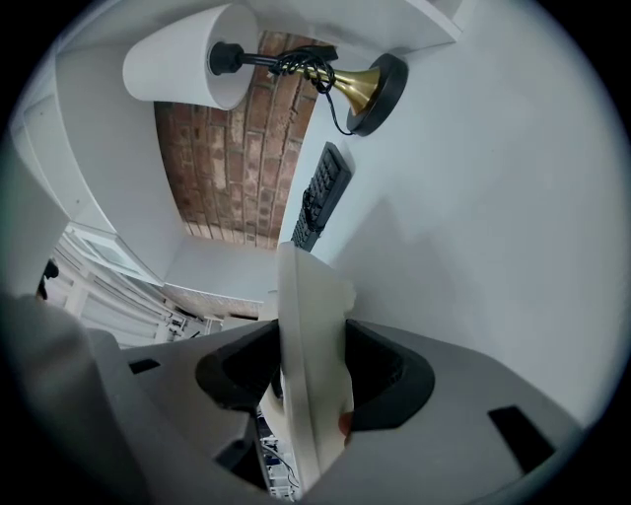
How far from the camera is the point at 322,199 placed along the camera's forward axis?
0.255 m

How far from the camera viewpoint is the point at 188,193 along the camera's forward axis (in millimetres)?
463

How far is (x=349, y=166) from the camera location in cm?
22.3

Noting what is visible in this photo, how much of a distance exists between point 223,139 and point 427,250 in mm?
535

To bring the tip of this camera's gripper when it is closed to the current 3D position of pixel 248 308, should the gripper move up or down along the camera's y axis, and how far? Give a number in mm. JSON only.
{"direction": "down", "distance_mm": 717}

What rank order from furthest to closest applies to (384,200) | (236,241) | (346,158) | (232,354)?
(236,241), (346,158), (384,200), (232,354)

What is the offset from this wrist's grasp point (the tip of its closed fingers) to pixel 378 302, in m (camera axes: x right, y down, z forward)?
(0.065, -0.005, 0.024)

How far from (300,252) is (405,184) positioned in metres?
0.109

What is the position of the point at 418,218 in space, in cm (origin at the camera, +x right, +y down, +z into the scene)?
(7.9, -2.5, 10.1)

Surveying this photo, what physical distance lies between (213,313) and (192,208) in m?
2.620

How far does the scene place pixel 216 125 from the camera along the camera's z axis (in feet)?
0.971

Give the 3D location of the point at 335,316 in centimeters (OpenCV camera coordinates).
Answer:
(1.3, 4.5, 9.7)

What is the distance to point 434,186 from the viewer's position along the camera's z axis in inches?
3.45

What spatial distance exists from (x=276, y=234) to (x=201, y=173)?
39.5 cm

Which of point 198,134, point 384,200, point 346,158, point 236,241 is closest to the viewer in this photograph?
point 384,200

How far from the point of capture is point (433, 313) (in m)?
0.079

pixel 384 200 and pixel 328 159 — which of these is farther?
pixel 328 159

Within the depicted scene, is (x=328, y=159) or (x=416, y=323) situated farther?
(x=328, y=159)

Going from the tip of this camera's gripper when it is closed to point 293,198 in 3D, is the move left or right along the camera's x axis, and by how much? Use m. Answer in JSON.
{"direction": "left", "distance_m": 0.061}

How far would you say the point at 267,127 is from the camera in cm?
32.4

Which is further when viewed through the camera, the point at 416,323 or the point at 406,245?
the point at 406,245

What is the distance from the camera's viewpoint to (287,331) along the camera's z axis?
3.30 inches

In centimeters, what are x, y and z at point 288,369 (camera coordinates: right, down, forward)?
(-1.6, 7.0, 7.4)

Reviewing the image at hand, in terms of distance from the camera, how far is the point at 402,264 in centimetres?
11.1

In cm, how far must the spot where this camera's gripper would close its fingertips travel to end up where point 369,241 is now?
10.5

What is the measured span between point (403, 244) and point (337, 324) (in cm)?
8.2
